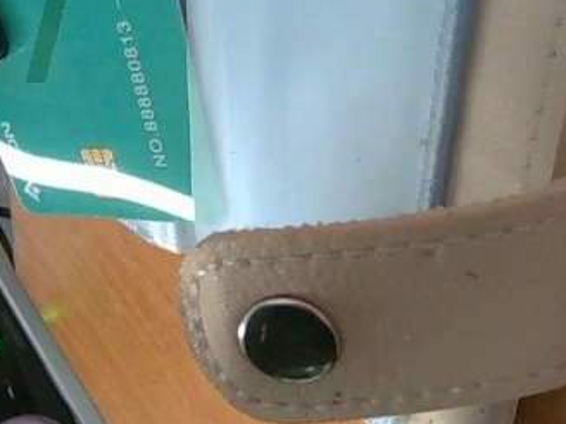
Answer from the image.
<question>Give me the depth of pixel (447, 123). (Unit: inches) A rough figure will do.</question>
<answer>That's 3 inches.</answer>
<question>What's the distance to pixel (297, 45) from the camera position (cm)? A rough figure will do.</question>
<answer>Pixel (297, 45) sits about 9 centimetres away.</answer>
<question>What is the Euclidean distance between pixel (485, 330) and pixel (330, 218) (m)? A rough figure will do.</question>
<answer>Estimated: 0.04 metres.</answer>
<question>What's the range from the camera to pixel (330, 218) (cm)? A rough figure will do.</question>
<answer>It's roughly 10 centimetres from the lens.</answer>
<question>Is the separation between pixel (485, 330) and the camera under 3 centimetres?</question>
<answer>no</answer>
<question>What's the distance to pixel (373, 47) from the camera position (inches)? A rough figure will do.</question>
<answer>About 3 inches.</answer>
